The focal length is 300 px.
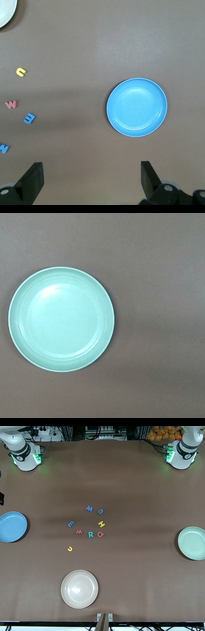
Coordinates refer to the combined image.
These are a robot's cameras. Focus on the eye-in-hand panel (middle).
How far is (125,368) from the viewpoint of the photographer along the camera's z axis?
0.603 meters

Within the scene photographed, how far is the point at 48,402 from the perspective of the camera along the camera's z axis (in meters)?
0.595

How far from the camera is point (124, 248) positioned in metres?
0.578

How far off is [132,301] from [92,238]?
0.140 meters

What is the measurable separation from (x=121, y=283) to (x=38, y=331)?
18.5 centimetres

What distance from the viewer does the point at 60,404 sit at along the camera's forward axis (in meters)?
0.598

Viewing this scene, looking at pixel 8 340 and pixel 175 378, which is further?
pixel 175 378

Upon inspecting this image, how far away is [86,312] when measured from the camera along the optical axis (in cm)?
57.9

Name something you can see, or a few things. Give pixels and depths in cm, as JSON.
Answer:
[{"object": "mint plate", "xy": [61, 320], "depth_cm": 57.6}]

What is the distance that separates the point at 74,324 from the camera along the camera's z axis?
57.9 centimetres

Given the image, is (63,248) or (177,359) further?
(177,359)

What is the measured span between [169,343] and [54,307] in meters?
0.237

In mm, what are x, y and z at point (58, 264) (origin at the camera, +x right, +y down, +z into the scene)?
(-84, -97, 568)

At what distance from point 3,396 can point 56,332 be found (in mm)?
174

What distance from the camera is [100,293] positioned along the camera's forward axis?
22.32 inches

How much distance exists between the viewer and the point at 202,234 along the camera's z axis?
0.590 meters

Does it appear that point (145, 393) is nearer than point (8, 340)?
No

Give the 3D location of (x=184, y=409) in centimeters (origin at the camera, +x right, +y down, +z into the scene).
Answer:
(17.1, 19.6, 62.6)
